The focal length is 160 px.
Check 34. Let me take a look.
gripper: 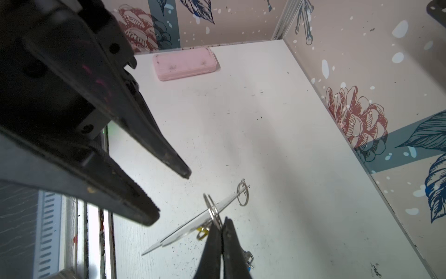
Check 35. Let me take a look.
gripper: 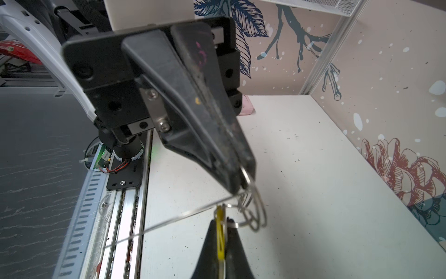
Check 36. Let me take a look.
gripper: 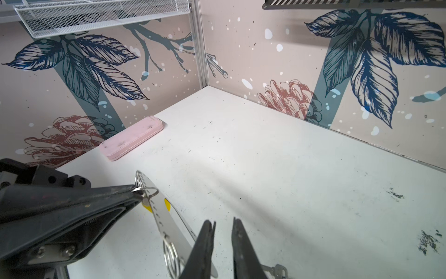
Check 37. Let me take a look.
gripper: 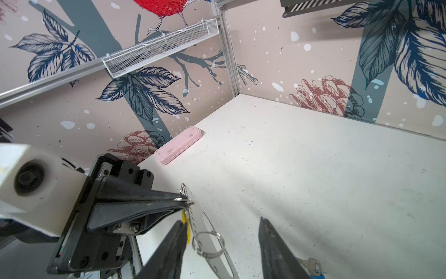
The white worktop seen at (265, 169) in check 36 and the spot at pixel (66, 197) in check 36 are 40 cm apart.
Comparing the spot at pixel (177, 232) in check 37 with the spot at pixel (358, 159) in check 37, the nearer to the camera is the spot at pixel (177, 232) in check 37.
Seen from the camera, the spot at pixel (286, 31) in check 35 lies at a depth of 60 cm.
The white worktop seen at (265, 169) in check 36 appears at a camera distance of 44 cm.
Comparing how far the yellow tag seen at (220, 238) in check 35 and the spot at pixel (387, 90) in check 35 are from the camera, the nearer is the yellow tag seen at (220, 238) in check 35.
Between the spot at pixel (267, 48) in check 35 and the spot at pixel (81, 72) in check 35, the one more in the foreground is the spot at pixel (81, 72) in check 35.
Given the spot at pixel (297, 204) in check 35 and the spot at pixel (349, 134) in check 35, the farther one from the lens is the spot at pixel (349, 134) in check 35.
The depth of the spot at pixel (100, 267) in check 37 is 15 cm.
